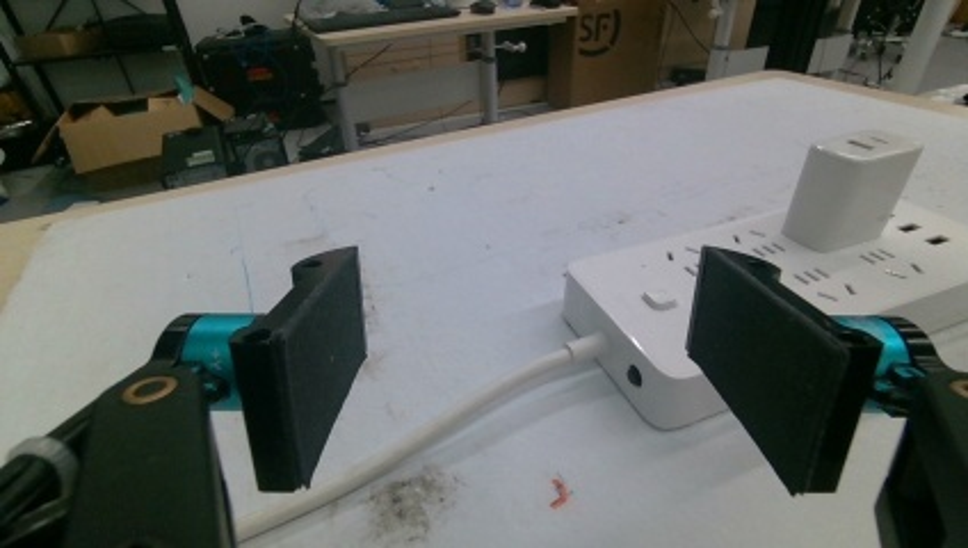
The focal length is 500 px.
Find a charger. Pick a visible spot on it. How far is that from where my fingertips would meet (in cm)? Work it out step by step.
Where the fingertips would meet: pixel (526, 306), depth ≈ 11.4 cm
Charger: pixel (852, 192), depth ≈ 22.8 cm
Forward = object depth − fingertip depth = 22.8 − 11.4 = 11.4 cm
Right of the fingertips ≈ 16.1 cm
Down from the fingertips ≈ -4.5 cm
Straight-line distance = √(forward² + right² + down²) = √(11.4² + 16.1² + (-4.5)²) = 20.2 cm
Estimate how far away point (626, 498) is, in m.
0.176
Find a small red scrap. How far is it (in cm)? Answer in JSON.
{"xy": [558, 492], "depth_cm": 17.9}
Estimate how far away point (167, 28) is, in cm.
240.1
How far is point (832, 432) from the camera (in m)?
0.071
